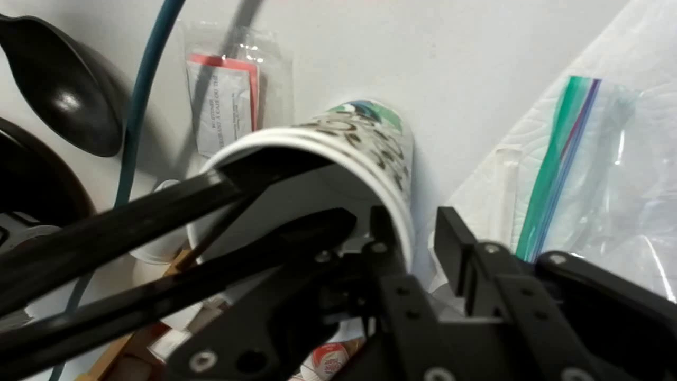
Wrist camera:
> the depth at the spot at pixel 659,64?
Roughly 200 millimetres.
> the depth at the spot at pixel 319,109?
Roughly 247 millimetres.
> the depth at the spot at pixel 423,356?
Roughly 73 millimetres.
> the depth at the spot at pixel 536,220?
Roughly 231 millimetres.
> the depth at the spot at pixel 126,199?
Roughly 288 millimetres.
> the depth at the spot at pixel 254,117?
Roughly 252 millimetres.
